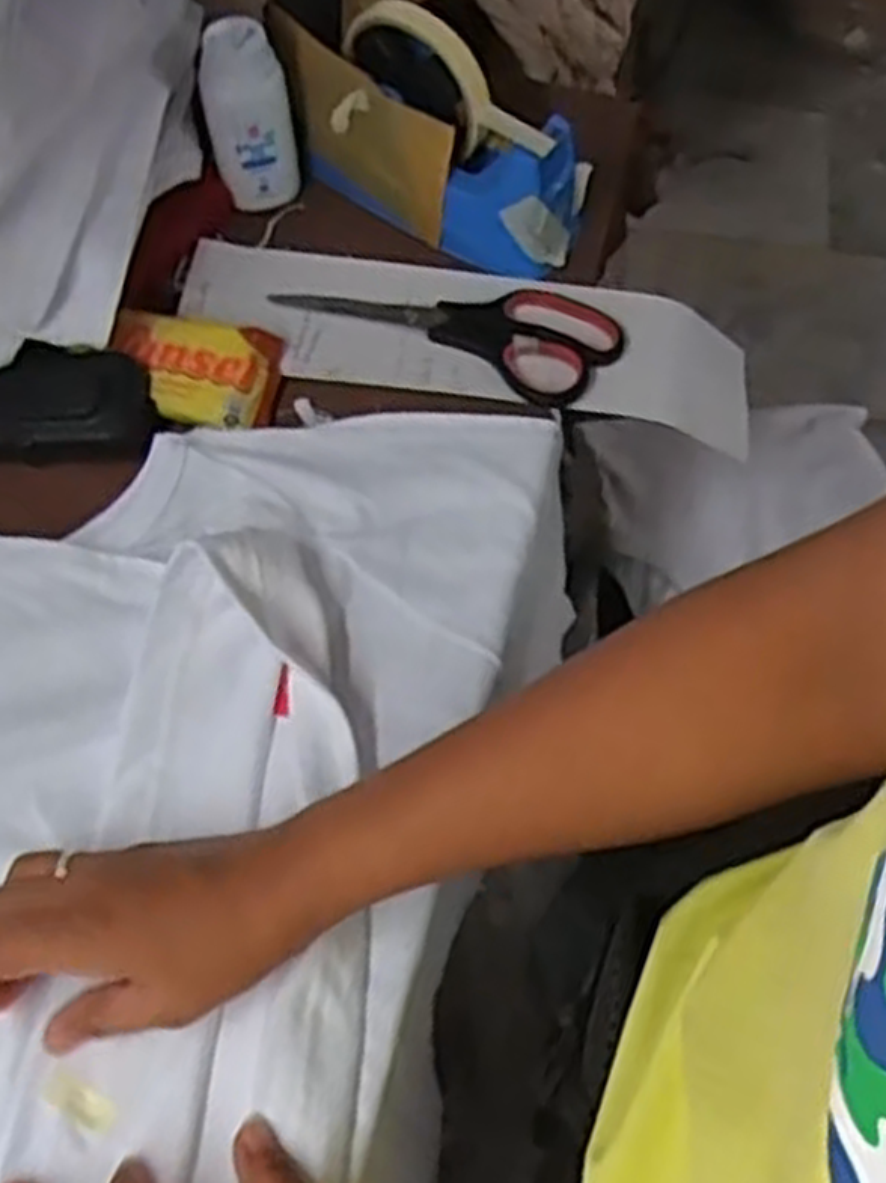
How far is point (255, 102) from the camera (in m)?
0.598
